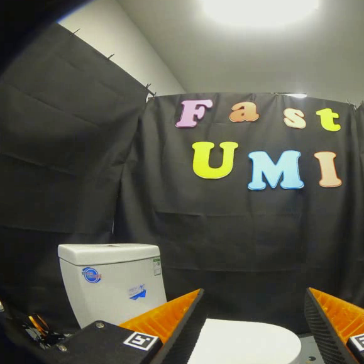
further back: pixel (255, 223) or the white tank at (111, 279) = pixel (255, 223)
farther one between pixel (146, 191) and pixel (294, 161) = pixel (146, 191)
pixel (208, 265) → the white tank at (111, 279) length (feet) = 2.7
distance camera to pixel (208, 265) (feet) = 3.8
